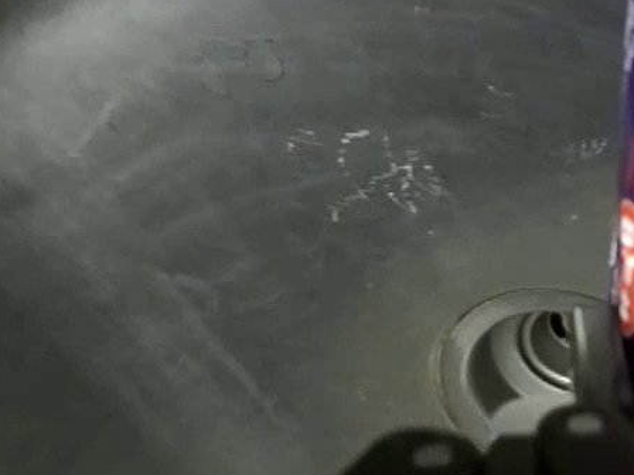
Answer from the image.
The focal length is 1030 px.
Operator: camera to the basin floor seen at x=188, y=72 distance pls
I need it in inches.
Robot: About 16.1 inches.
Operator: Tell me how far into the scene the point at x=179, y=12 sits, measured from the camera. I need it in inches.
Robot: The camera is 15.5 inches from the point at x=179, y=12.
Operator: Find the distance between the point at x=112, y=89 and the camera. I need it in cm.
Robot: About 42.6 centimeters.
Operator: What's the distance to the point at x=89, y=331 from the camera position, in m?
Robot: I'd estimate 0.489 meters.
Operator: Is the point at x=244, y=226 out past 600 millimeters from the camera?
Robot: No
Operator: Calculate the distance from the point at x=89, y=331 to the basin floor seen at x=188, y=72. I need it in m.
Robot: 0.141 meters
